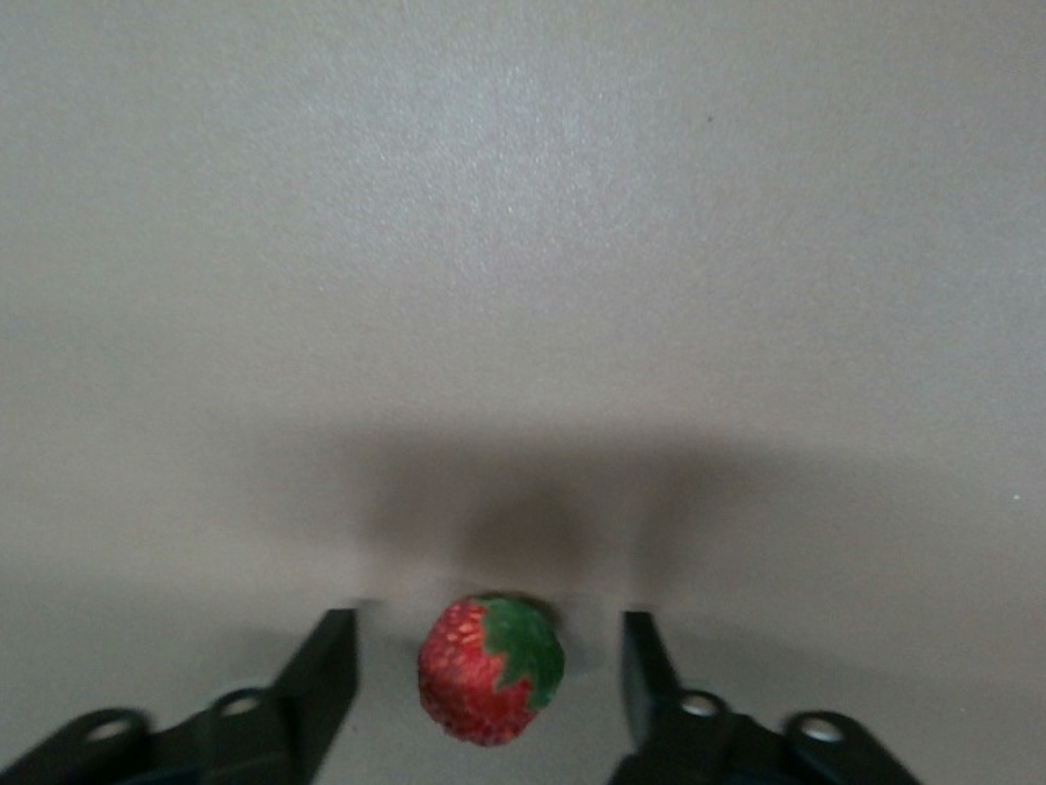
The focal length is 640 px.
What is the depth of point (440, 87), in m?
0.144
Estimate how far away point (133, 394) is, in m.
0.155
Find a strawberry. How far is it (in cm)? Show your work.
Location: (492, 653)
Endpoints: (438, 722), (537, 611)
Apparent size = √((537 − 438)² + (722 − 611)²) = 149 px
Actual size ≈ 3.3 cm
Depth = focal length × actual size / apparent size = 640 × 3.3 / 149 = 14.2 cm
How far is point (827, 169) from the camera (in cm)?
14.4
